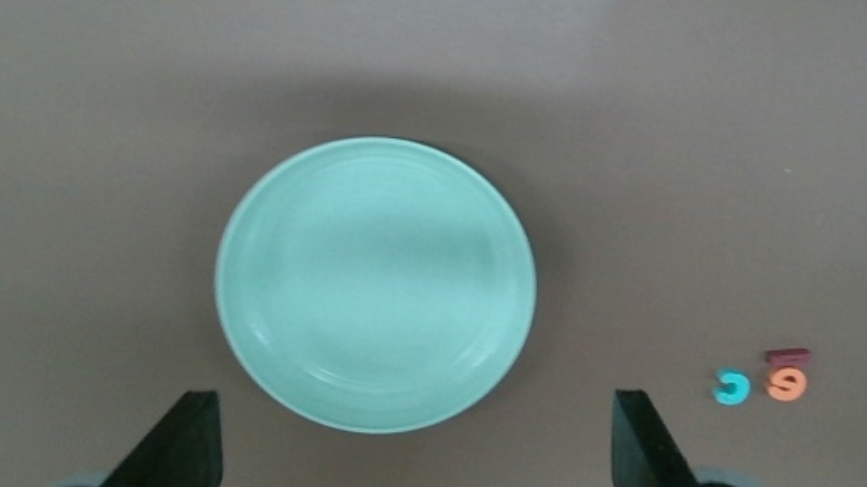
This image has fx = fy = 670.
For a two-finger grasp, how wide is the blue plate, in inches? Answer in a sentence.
The width of the blue plate is 7.8 inches.

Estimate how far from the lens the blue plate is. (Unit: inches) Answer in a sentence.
Looking through the camera, the blue plate is about 17.1 inches away.

